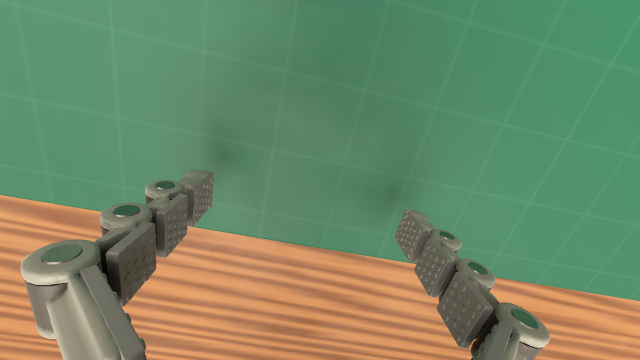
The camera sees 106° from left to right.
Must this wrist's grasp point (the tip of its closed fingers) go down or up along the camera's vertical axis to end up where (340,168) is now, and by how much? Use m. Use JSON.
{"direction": "up", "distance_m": 0.025}

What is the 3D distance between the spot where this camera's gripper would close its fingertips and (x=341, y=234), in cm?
5.4

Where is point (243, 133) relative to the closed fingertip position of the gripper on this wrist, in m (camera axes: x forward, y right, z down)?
(0.010, -0.045, -0.047)

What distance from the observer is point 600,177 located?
17.9 cm

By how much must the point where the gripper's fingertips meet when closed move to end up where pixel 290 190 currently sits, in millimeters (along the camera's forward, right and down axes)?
(26, -16, -9)

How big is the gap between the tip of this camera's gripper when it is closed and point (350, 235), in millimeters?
58

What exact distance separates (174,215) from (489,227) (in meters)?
0.217

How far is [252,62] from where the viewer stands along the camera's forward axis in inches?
5.66

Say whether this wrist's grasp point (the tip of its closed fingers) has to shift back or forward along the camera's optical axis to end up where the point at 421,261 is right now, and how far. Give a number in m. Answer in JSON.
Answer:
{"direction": "back", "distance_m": 0.024}

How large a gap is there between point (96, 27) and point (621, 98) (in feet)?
1.066

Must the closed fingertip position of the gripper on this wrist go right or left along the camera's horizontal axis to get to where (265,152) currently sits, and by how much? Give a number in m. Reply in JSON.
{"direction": "left", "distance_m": 0.031}

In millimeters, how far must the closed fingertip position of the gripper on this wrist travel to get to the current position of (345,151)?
46

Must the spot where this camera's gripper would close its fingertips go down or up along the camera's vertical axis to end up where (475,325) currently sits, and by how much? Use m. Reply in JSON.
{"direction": "down", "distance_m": 0.037}

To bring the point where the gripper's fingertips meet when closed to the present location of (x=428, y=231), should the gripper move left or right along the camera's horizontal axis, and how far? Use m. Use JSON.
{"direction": "right", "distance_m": 0.064}

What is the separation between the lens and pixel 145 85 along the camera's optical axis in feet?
0.481

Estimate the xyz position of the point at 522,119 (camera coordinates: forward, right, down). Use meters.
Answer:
(0.161, 0.135, -0.040)

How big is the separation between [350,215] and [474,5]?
5.86 inches

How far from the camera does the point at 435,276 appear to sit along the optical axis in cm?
11.3

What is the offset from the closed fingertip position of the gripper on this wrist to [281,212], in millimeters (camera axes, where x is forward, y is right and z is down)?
(32, -23, 8)

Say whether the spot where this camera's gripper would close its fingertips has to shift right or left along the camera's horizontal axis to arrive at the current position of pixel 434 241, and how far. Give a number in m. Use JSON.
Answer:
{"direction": "right", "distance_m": 0.063}
